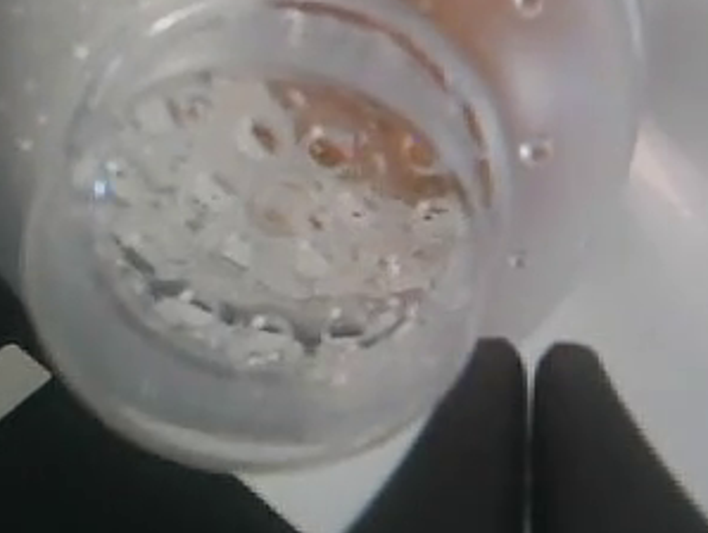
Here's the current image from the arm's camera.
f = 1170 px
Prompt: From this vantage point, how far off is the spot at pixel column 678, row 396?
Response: I'd say 31.0 cm.

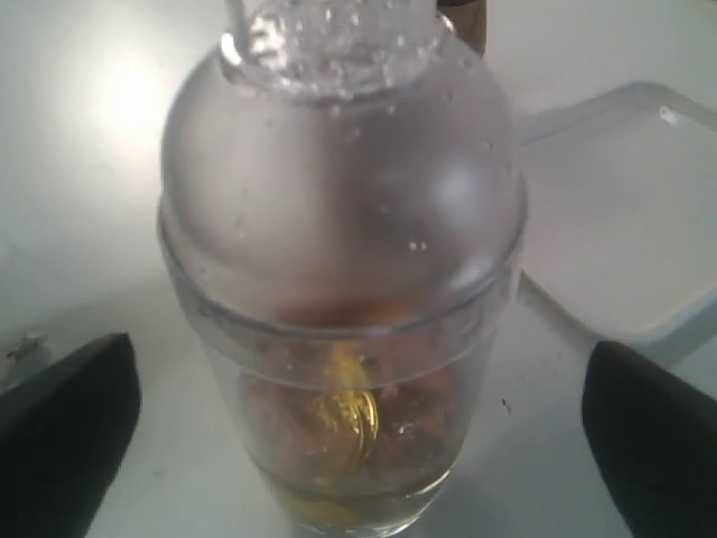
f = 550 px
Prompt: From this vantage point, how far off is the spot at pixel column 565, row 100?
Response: I'd say 42.8 cm.

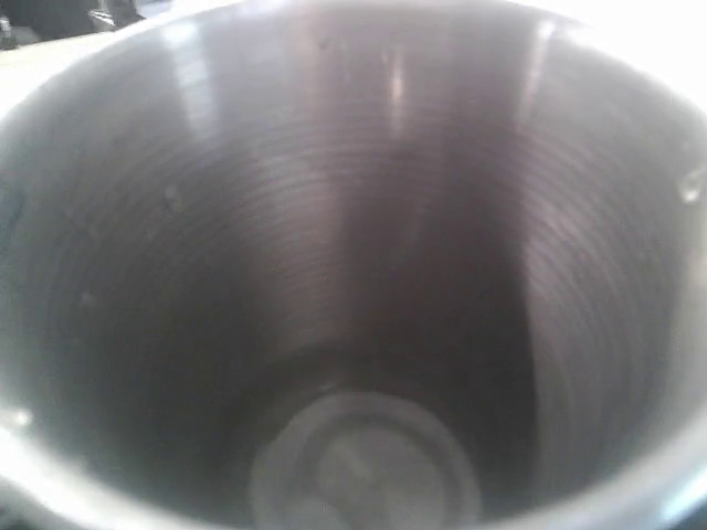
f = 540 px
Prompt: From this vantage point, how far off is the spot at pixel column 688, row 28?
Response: I'd say 49.8 cm.

